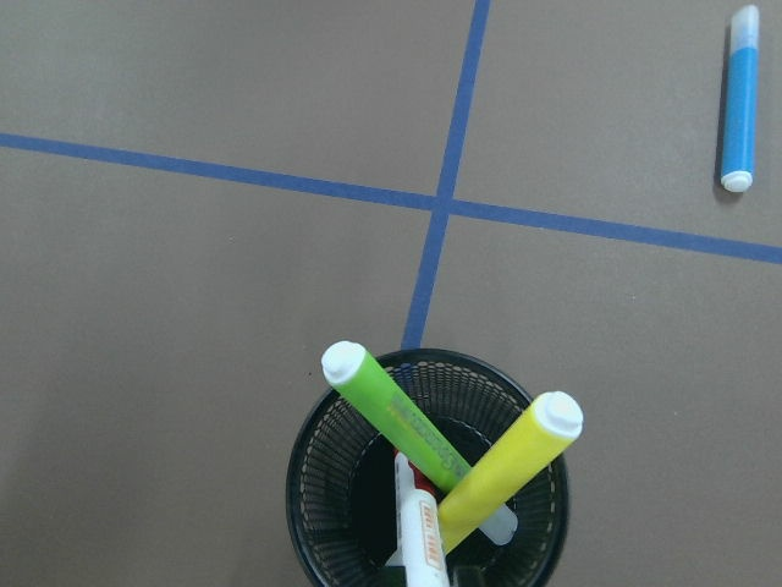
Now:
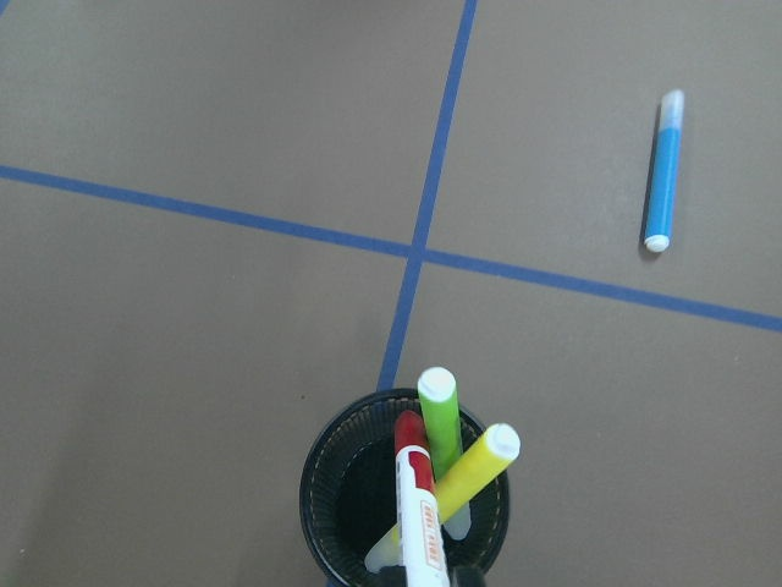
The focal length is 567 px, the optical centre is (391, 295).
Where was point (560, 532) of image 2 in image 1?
[631, 536]
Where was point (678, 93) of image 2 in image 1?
[752, 9]
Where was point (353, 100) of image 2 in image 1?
[367, 41]
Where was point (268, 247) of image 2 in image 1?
[270, 205]
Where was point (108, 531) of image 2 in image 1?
[83, 534]
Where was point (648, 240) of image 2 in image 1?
[725, 178]
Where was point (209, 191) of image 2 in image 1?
[205, 147]
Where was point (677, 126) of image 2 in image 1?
[753, 45]
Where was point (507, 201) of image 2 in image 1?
[549, 141]
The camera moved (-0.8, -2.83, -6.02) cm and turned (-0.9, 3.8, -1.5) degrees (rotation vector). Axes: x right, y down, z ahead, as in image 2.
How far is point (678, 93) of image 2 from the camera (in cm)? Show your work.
Same point in image 1: (752, 9)
Lens distortion: small
Corrected for the turn = (752, 9) rotated by (0.9, -3.8, 1.5) degrees = (711, 18)
Disparity in y = 18 - 93 = -75 px
Pixels from centre = 18 - 295 = -277 px
Depth = (focal length * move down - pixels from centre * move ahead) / disparity = (567 * (-2.83) - (-277) * (-6.02)) / (-75) = (-1604.61 - 1667.54) / (-75) = -3272.15 / (-75) = 43.6 cm
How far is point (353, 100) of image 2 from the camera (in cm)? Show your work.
Same point in image 1: (367, 41)
Lens distortion: small
Corrected for the turn = (367, 41) rotated by (0.9, -3.8, 1.5) degrees = (336, 28)
Disparity in y = 28 - 100 = -72 px
Pixels from centre = 28 - 295 = -267 px
Depth = (focal length * move down - pixels from centre * move ahead) / disparity = (567 * (-2.83) - (-267) * (-6.02)) / (-72) = (-1604.61 - 1607.34) / (-72) = -3211.95 / (-72) = 44.6 cm
